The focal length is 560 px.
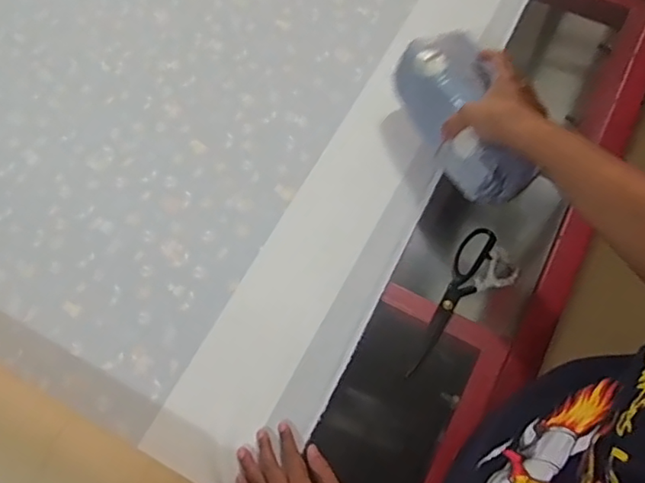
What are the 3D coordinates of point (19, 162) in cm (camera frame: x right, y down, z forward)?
(-45.1, -11.7, 83.1)

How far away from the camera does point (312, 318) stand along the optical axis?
0.748m

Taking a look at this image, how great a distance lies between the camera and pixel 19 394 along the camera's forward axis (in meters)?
0.633

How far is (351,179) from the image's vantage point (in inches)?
31.62

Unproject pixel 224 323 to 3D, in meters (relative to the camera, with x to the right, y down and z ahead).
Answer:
(-0.129, 0.108, 0.735)

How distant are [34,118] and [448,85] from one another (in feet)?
2.063

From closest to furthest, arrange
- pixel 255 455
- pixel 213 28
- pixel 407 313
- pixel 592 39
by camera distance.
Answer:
pixel 255 455, pixel 407 313, pixel 213 28, pixel 592 39

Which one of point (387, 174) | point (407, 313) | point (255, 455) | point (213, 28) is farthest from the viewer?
point (213, 28)

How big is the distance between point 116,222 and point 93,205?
0.048 metres

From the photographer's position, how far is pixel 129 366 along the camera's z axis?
2.321 ft

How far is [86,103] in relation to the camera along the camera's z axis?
877 millimetres

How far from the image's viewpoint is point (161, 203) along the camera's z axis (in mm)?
797

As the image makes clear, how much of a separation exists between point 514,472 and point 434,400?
0.625 meters

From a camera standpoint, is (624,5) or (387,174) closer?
(387,174)

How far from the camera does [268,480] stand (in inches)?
24.81

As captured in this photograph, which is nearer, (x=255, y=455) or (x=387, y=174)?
(x=255, y=455)

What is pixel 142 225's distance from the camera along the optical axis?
78.2 centimetres

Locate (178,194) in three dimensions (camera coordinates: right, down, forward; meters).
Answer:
(-0.207, -0.067, 0.802)

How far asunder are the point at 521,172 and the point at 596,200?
0.143 metres

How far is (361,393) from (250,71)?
595 mm

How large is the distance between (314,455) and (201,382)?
16.9 centimetres

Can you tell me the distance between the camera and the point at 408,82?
748 mm
